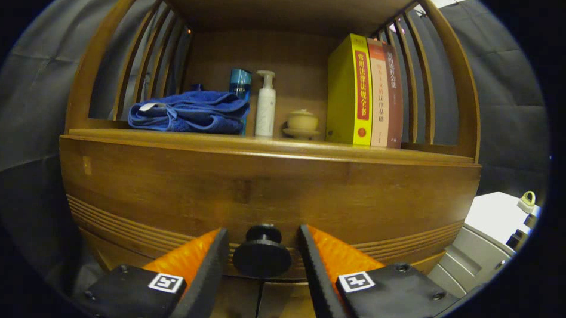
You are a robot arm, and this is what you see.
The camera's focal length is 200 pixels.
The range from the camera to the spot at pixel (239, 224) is 14.9cm.
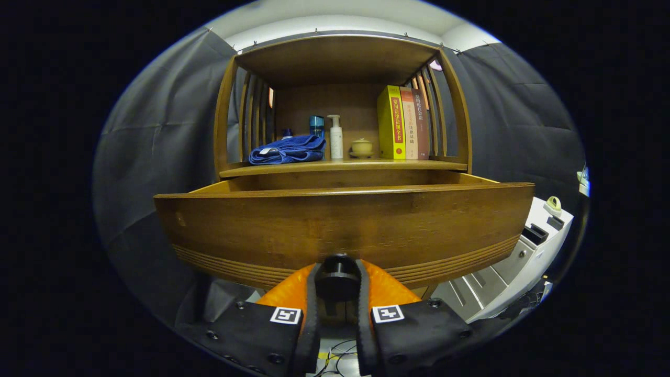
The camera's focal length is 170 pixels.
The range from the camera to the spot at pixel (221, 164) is 32.7cm.
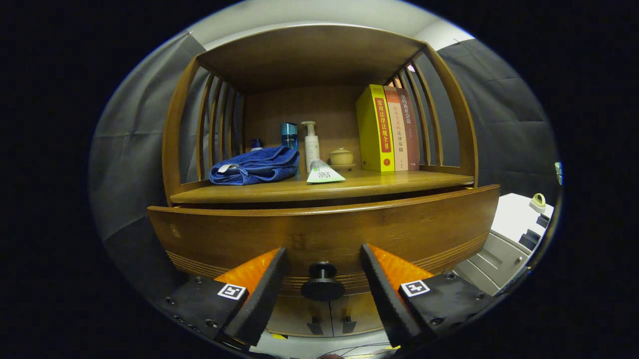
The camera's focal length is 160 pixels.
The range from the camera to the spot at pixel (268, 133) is 52.4cm.
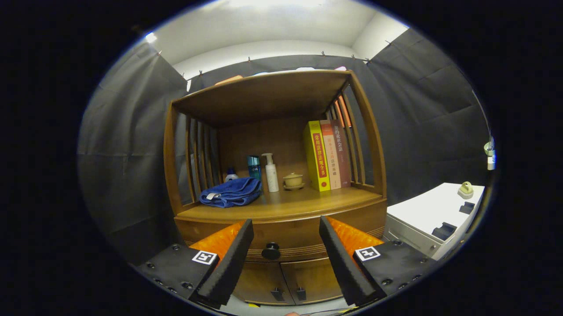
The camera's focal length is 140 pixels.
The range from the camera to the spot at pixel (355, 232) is 9.7cm.
